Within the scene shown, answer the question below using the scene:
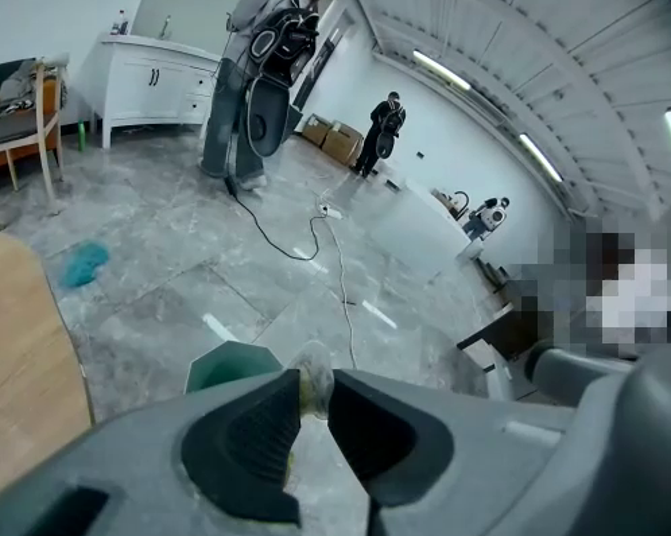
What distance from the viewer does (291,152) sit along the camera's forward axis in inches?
99.71

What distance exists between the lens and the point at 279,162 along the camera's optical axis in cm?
203.9

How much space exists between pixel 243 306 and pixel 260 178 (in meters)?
0.967

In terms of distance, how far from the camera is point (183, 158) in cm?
116.9

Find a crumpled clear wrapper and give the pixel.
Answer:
(313, 371)

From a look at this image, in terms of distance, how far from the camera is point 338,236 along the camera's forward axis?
155.8 centimetres

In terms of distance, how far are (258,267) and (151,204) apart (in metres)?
0.671

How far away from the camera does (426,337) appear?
1312 mm

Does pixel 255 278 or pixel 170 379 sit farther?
pixel 255 278

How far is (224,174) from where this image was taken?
1183 millimetres

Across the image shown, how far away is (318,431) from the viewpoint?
1.922 feet

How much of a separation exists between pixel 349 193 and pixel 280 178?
1.019m

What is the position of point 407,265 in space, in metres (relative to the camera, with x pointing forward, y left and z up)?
(1.906, -0.685, 0.019)

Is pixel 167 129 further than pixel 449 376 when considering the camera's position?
Yes

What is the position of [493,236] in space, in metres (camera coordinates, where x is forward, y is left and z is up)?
(4.495, -3.985, 0.779)

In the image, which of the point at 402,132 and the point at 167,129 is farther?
the point at 402,132

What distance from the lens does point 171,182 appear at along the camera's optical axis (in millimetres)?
949

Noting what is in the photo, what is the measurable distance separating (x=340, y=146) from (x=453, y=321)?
3456mm
